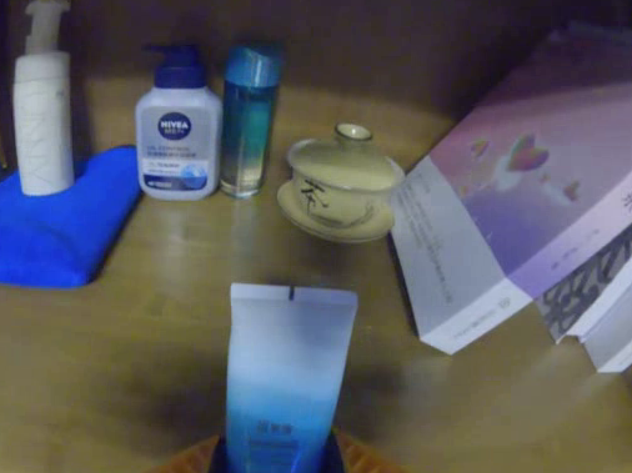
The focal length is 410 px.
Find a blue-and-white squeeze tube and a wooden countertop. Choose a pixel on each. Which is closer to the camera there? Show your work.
Blue-and-white squeeze tube: at (281, 387), depth: about 11.5 cm
Wooden countertop: at (33, 387), depth: about 17.4 cm
Compare the depths: 11.5 < 17.4
Answer: blue-and-white squeeze tube
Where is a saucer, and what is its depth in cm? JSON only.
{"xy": [351, 234], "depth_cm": 27.9}
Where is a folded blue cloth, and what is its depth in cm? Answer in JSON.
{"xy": [33, 227], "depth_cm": 22.6}
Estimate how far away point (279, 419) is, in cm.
11.6
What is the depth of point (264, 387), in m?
0.115
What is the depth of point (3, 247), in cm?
21.5
